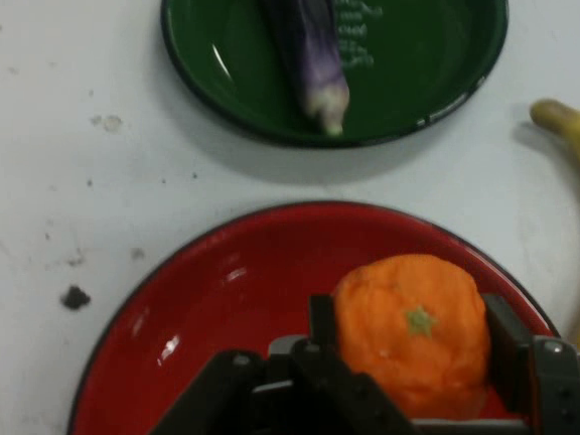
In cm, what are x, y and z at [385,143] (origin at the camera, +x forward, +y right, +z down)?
(38.2, 6.0, -4.7)

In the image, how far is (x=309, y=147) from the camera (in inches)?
13.87

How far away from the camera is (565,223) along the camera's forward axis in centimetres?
35.6

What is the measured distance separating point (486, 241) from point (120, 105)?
0.245m

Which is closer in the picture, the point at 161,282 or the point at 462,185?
the point at 161,282

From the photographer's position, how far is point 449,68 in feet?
1.304

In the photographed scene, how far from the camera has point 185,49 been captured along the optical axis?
0.387m

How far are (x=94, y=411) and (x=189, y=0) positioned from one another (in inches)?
10.35

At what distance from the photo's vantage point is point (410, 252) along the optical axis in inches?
12.66

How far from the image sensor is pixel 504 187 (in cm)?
36.7

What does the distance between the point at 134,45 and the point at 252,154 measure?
11.9 centimetres

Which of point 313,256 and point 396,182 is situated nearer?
point 313,256

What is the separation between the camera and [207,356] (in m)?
0.325

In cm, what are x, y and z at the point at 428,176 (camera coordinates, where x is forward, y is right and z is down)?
(37.2, 8.5, -2.5)

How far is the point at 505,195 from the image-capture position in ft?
1.196

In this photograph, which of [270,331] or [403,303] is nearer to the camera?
[403,303]

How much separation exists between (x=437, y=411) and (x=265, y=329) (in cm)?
19.0

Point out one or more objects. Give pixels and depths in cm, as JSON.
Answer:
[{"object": "red plate", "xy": [202, 345], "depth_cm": 32.7}, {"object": "green plate", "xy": [425, 85], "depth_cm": 39.6}, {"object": "orange fruit", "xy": [412, 328], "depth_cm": 15.6}]
